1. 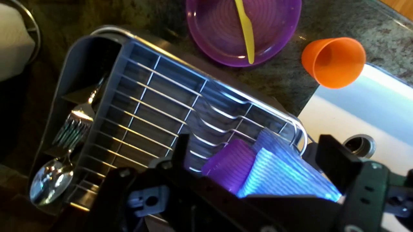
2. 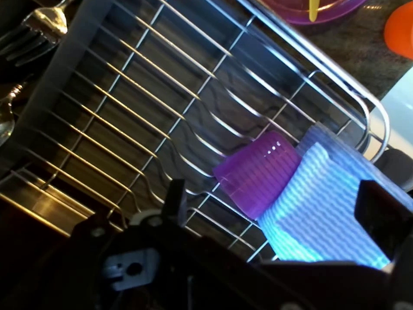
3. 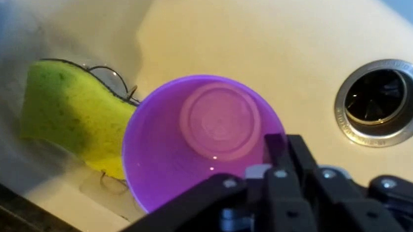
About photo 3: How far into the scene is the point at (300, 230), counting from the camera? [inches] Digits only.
3.5
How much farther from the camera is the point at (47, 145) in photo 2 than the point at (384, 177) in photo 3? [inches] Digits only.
10.9
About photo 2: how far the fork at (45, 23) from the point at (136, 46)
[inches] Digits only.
4.9
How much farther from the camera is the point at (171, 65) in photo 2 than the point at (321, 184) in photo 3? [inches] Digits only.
9.8
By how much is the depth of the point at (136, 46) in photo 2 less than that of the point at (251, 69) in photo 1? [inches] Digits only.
3.2
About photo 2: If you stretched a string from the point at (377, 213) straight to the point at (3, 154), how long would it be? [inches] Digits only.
12.0
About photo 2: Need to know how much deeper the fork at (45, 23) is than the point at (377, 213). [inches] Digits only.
4.3
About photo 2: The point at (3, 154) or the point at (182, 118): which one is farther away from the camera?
point at (182, 118)
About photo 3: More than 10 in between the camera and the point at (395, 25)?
Yes
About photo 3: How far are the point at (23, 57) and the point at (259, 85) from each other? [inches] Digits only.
10.9
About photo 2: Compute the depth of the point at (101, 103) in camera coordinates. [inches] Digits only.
15.0
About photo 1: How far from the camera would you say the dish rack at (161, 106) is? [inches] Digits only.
16.6
